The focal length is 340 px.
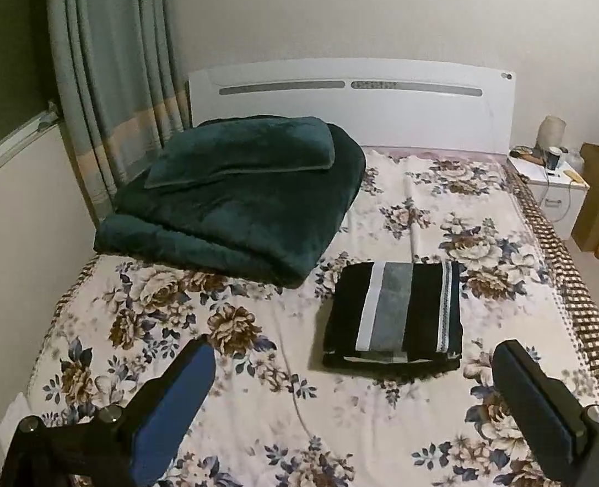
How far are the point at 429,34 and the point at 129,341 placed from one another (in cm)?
170.8

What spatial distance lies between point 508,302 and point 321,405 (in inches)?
21.96

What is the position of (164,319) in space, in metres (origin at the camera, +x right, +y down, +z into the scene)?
(-0.375, 0.205, 0.853)

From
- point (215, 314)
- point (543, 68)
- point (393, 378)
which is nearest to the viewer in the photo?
point (393, 378)

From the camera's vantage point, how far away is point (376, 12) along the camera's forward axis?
4.179ft

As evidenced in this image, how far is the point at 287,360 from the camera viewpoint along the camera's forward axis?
0.740 meters

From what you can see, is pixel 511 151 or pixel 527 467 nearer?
pixel 527 467

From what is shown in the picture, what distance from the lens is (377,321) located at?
64.7 cm

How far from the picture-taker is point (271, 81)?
157.0cm

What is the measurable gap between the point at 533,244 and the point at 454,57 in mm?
1001

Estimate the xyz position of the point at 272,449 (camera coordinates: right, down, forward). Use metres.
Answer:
(-0.068, 0.406, 0.578)

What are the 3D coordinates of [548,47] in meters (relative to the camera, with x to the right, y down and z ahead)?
(1.212, -1.014, 1.124)

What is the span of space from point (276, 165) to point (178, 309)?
21.51 inches

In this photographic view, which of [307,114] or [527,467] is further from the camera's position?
[307,114]

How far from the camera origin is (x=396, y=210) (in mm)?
1147

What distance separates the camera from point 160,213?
103.0 centimetres

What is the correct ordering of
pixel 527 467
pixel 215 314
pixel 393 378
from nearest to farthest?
1. pixel 527 467
2. pixel 393 378
3. pixel 215 314

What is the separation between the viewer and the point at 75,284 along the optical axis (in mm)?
969

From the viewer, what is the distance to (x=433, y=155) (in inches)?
58.22

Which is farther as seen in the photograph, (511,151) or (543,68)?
(511,151)

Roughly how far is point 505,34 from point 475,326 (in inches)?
55.96

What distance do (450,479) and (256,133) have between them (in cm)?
114.7

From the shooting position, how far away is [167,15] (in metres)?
1.381
